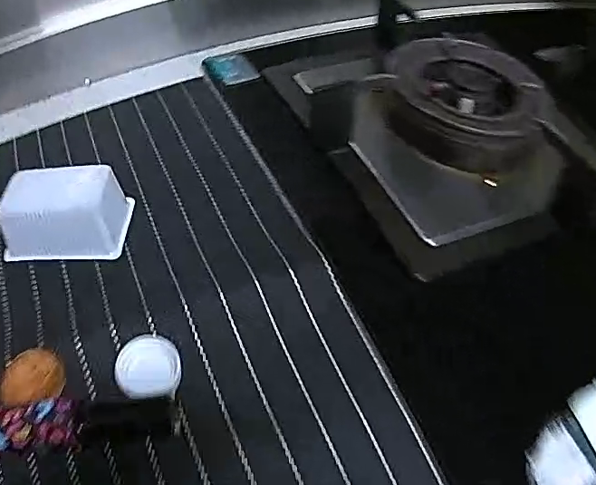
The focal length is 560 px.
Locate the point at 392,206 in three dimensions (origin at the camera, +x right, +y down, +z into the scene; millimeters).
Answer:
(57, -23, 334)

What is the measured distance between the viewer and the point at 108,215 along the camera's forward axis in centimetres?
31.0

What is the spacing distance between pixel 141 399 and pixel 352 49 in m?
0.339

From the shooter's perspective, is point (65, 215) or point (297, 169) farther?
point (297, 169)

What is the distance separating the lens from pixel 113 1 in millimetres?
413

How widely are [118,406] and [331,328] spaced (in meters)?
0.116

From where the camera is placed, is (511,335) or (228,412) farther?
(511,335)

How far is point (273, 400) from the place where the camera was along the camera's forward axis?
0.864 ft

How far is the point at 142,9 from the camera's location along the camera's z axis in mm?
424

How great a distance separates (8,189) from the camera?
0.306 m

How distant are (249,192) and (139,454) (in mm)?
178

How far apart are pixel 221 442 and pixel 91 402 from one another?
6.5cm

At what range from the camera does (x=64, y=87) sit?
43.8 centimetres

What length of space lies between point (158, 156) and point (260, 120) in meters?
0.077

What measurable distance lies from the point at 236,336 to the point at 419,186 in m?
0.149

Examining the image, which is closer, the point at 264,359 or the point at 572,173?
the point at 264,359

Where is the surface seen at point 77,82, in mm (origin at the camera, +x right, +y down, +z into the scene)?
(-183, -142, 440)

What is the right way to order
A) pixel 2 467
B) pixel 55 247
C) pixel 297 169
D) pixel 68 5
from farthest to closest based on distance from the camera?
pixel 68 5 > pixel 297 169 > pixel 55 247 > pixel 2 467

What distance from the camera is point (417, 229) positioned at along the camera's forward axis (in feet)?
1.055

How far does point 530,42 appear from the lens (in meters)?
0.499

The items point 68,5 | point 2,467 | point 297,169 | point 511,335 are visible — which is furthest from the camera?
point 68,5

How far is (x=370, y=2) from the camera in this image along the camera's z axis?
506 mm

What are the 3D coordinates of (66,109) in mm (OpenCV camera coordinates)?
(-184, -115, 423)
